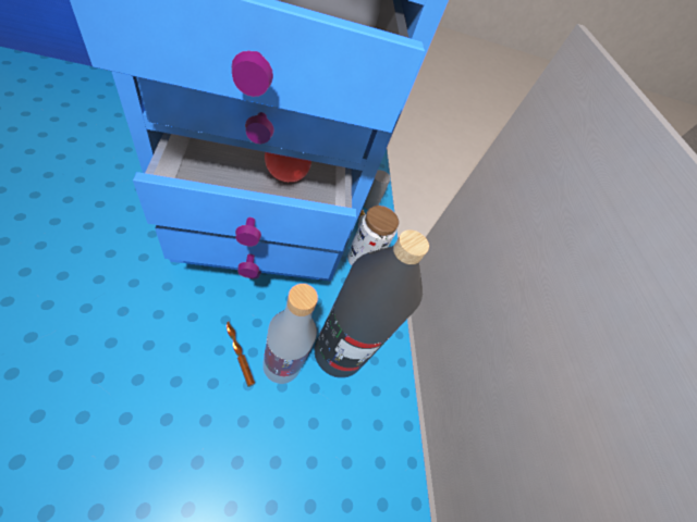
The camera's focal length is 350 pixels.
Along the viewing direction, how far away is the bottle seen at column 291, row 336 in cm?
Answer:
about 40.0 centimetres
Is the camera closer to the cylinder seen at column 377, row 189 than to pixel column 302, row 330?
Answer:
no
At what distance from the camera does pixel column 308, row 184 appear in cm?
Answer:
about 49.3 centimetres
Estimate the depth separation of pixel column 435, row 101 relative to pixel column 444, row 168. I need it in cm.
Answer:
about 40.4 centimetres
does the jar seen at column 374, row 232 exceed 120 centimetres in distance from the camera
Answer:
no
depth from camera for pixel column 81, row 370
I need it in cm.
Answer:
about 47.4 centimetres
